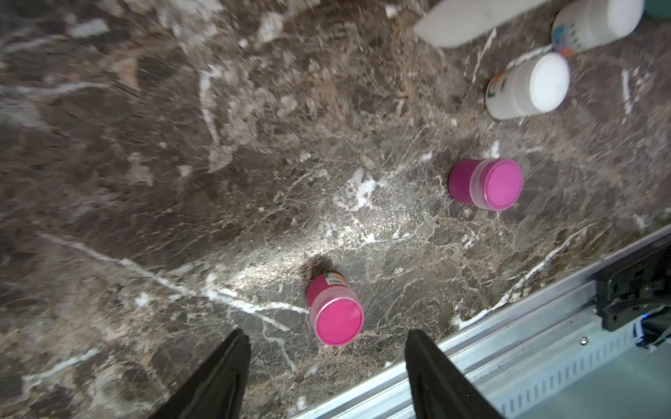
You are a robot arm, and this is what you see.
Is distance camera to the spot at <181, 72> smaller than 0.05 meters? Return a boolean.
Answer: False
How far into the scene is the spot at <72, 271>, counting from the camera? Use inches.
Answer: 5.4 inches
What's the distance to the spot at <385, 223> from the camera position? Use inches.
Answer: 7.1 inches
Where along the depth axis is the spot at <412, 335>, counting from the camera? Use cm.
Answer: 9.5 centimeters
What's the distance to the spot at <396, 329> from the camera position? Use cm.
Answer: 20.0 centimeters
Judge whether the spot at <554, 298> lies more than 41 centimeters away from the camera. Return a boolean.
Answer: False
